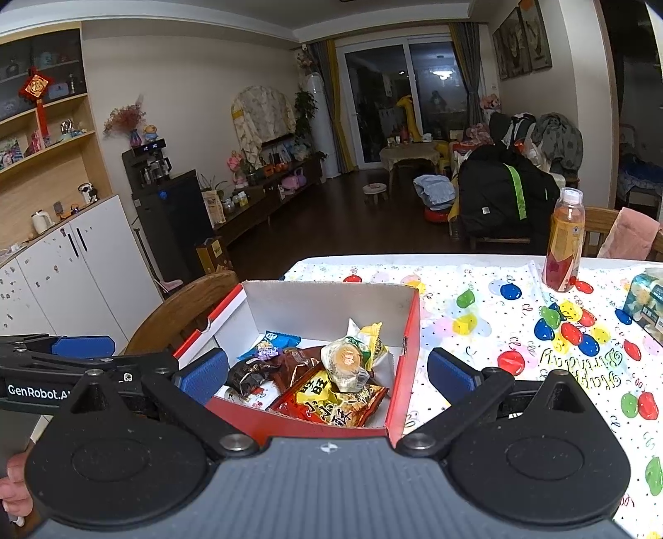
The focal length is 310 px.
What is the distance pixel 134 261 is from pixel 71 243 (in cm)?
49.6

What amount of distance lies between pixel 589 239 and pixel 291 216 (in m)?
3.072

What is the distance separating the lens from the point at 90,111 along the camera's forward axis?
133.6 cm

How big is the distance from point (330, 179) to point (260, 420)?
473.8 cm

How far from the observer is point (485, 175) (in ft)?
5.506

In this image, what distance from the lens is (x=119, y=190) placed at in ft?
6.337

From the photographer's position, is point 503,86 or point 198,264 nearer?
point 198,264

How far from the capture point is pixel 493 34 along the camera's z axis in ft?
8.802

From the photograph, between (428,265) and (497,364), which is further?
(428,265)

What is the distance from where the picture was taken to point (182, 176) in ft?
6.881

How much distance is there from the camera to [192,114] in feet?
8.196

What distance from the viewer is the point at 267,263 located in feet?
8.253

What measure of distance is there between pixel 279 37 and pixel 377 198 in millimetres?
2762

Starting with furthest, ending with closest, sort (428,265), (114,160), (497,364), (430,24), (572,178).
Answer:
(430,24)
(114,160)
(572,178)
(428,265)
(497,364)

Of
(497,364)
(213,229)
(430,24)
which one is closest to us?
(497,364)

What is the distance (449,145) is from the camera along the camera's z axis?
361.7 centimetres

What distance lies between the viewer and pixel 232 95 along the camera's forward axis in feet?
9.790

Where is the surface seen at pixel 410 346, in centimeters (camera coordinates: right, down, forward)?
(9.4, 7.9, 34.1)

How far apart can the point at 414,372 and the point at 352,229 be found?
248.1 centimetres

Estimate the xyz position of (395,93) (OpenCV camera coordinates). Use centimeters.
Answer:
(103.3, -286.3, 416.2)

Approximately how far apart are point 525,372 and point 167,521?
0.439 metres

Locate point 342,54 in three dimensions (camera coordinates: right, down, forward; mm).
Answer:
(223, -3542, 4019)
